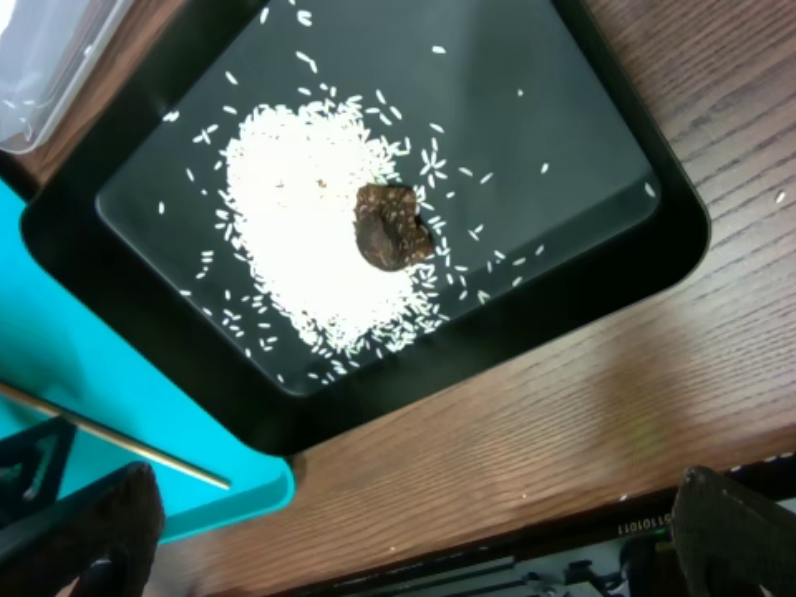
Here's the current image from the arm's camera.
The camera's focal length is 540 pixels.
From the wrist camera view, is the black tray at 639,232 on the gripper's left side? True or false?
false
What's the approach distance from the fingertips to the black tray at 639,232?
16 cm
